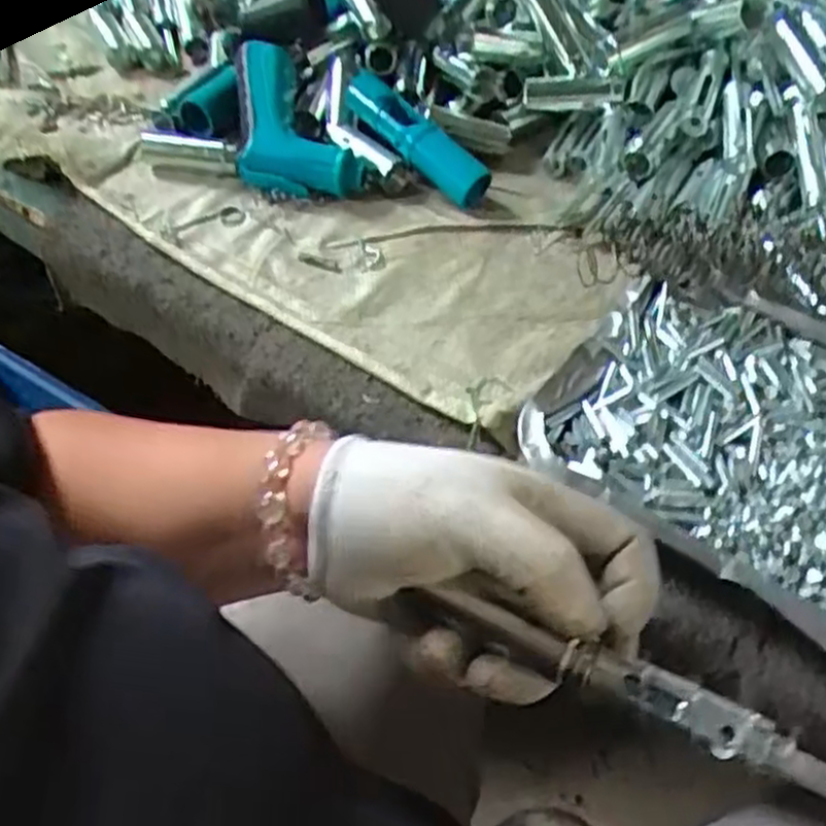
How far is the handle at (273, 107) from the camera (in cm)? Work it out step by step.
Edges: (285, 49), (285, 194)
Real size ≈ 10.1 cm
Size in pixels = 194 - 49 = 145 px
Focal length ≈ 820 px
Distance from the camera = focal length * real size / size in pixels = 820 * 10.1 / 145 = 57.1 cm
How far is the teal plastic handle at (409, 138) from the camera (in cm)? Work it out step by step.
Edges: (348, 81), (483, 196)
Real size ≈ 12.1 cm
Size in pixels = sqrt((483 - 348)^2 + (196 - 81)^2) = 177 px
Distance from the camera = focal length * real size / size in pixels = 820 * 12.1 / 177 = 56.1 cm
